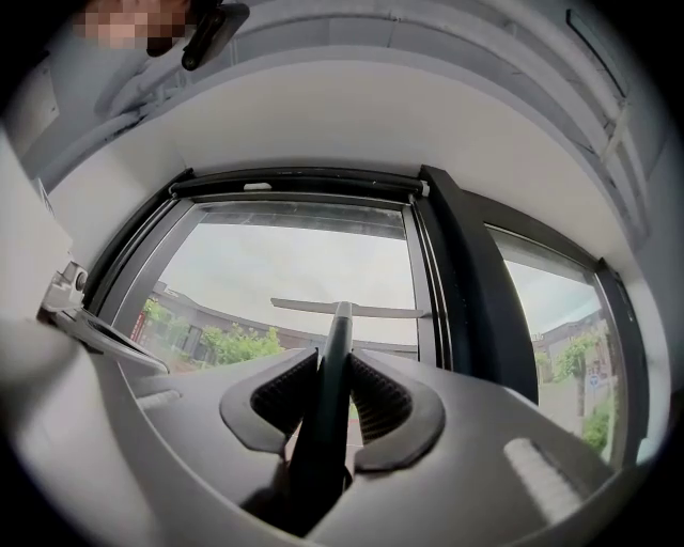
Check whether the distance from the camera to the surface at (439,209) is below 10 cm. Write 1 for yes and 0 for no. 0
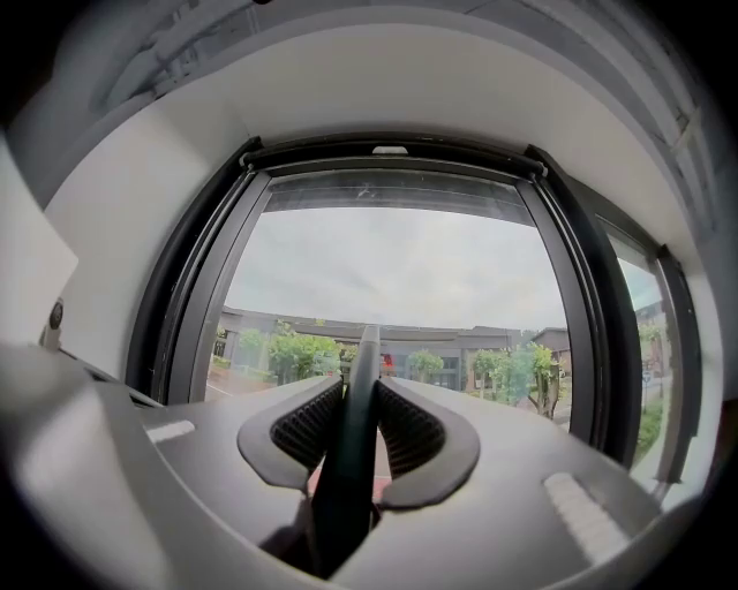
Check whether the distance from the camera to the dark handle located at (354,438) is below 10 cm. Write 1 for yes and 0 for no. 1
